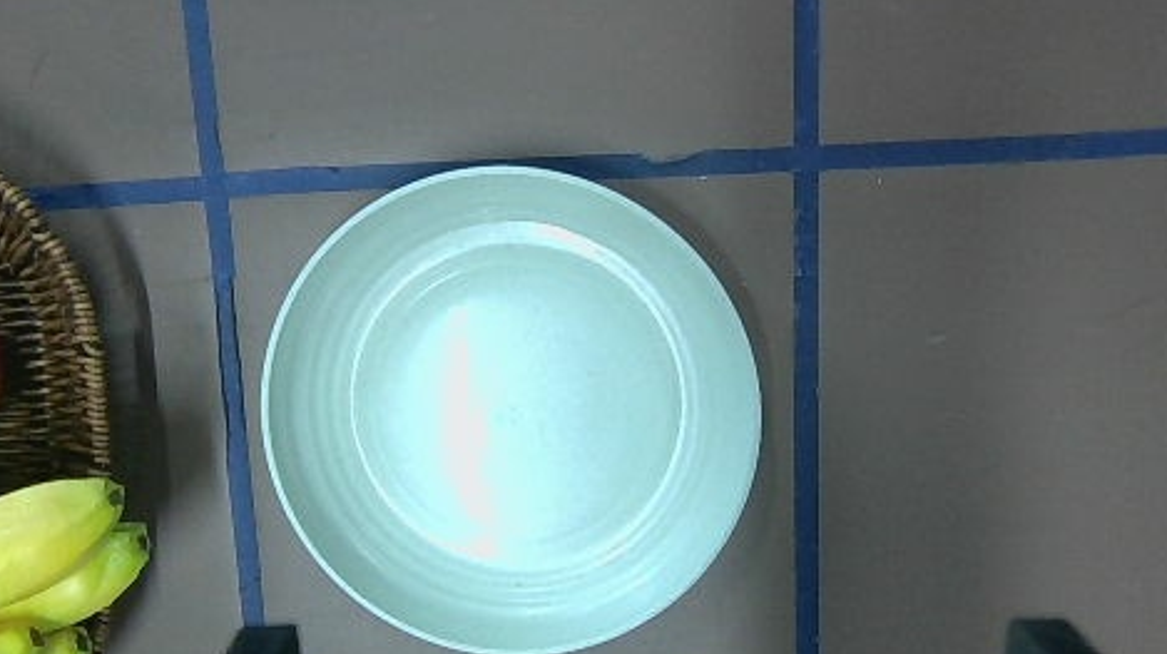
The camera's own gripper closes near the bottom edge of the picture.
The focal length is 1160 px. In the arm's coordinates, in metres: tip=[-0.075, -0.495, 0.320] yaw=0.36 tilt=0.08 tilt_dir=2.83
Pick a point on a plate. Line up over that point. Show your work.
Plate: pixel (511, 411)
Going straight down, the gripper lands at: (661, 339)
Offset right in the picture ≈ -0.061 m
Offset up in the picture ≈ -0.031 m
Picture right, in the arm's axes = (cos(yaw), sin(yaw)) = (cos(0.36), sin(0.36)) = (0.936, 0.352)
Picture up, in the arm's axes = (-sin(yaw), cos(yaw)) = (-0.352, 0.936)
Move = offset right · picture right + offset up · picture up = -0.061 · (0.936, 0.352) + (-0.031) · (-0.352, 0.936) = (-0.046, -0.050) m
Goal = tip + move = (-0.075, -0.495) + (-0.046, -0.050) = (-0.121, -0.545) m
Distance to move = √((-0.046)² + (-0.050)²) = 0.068 m
Lined up before the move (within 0.02 m)? 0.068 ≥ 0.02, so no
